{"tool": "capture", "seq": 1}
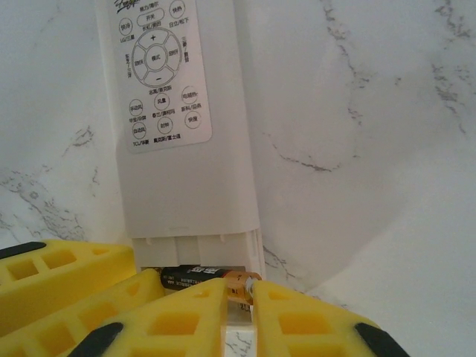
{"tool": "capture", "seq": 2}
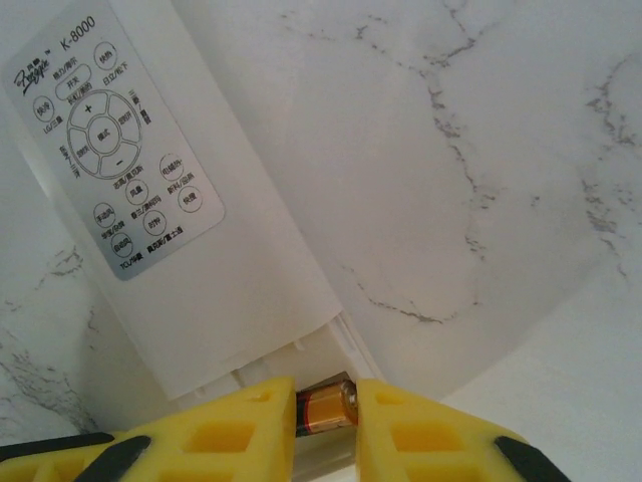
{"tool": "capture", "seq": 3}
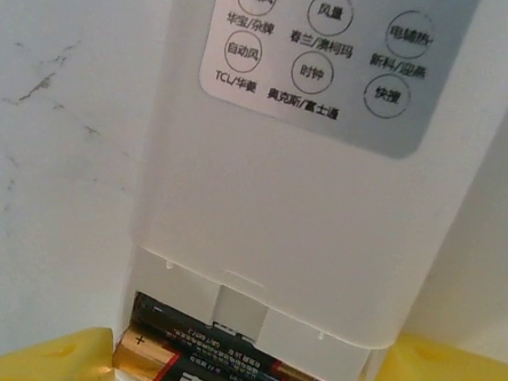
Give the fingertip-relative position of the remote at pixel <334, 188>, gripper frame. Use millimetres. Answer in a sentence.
I'd say 14 millimetres right, 41 millimetres up and 7 millimetres back.
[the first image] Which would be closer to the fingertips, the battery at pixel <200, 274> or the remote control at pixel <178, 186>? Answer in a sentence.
The battery — that one's closer.
